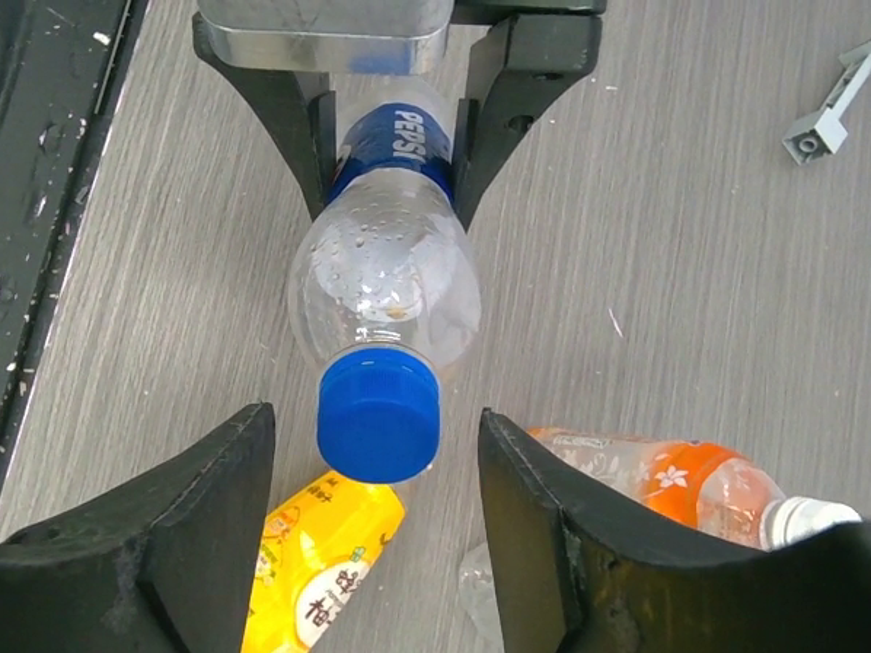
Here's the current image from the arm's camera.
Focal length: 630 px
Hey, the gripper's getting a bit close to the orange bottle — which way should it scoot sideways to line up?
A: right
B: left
A
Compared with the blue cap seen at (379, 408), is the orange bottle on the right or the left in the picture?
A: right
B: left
A
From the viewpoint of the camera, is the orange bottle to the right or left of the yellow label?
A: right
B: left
A
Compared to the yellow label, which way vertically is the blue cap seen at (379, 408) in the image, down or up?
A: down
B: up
B
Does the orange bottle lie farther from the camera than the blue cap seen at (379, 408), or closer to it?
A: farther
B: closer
A
